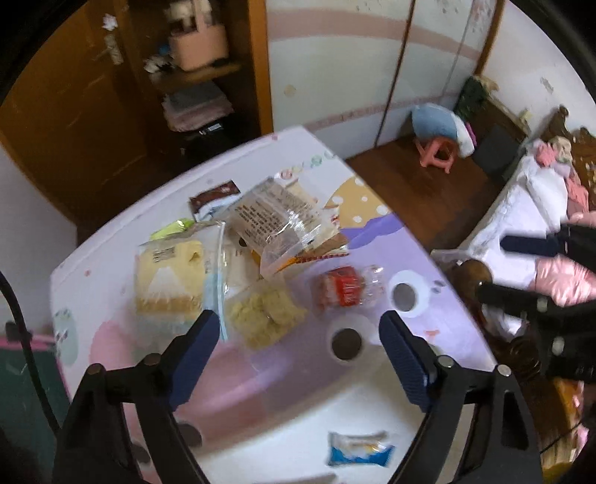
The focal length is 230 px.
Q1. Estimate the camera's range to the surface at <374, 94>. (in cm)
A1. 92.5 centimeters.

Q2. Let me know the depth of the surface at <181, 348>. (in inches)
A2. 3.0 inches.

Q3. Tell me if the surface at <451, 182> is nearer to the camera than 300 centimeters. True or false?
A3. True.

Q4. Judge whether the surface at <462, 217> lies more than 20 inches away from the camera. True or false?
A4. True.

